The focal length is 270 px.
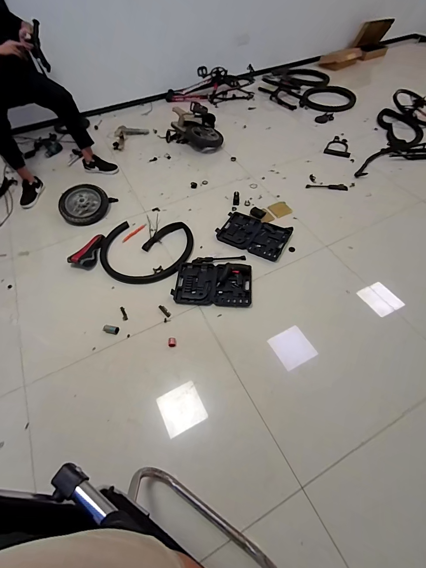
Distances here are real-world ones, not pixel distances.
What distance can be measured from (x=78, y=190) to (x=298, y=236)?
4.631 feet

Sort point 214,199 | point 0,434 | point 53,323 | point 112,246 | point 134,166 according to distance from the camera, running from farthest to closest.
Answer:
point 134,166
point 214,199
point 112,246
point 53,323
point 0,434

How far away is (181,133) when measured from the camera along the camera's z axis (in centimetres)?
212.4

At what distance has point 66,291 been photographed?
1.372m

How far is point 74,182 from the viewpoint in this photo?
188.2cm

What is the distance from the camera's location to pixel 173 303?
1317mm

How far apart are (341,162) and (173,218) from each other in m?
1.301

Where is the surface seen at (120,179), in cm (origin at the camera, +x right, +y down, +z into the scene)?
(-67.7, -76.2, 195.1)

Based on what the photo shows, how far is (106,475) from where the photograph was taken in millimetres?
905

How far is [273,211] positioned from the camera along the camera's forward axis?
65.67 inches

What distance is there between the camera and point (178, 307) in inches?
51.39

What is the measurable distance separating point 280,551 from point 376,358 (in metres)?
0.793

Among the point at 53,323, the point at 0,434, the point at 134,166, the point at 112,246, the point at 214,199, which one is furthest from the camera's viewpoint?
the point at 134,166

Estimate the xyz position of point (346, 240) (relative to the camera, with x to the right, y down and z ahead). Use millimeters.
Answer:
(751, -244, 1507)

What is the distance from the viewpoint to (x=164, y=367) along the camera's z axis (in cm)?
113.5

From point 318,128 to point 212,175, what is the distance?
107.2 centimetres

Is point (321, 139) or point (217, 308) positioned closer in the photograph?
point (217, 308)

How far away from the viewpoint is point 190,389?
1086 mm

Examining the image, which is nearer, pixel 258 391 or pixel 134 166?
pixel 258 391

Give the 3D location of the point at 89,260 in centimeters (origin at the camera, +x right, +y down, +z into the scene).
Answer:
(-67.0, -12.7, 144.5)

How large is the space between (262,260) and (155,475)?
105.3cm

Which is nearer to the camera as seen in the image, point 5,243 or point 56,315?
point 56,315

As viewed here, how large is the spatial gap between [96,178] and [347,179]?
5.804ft
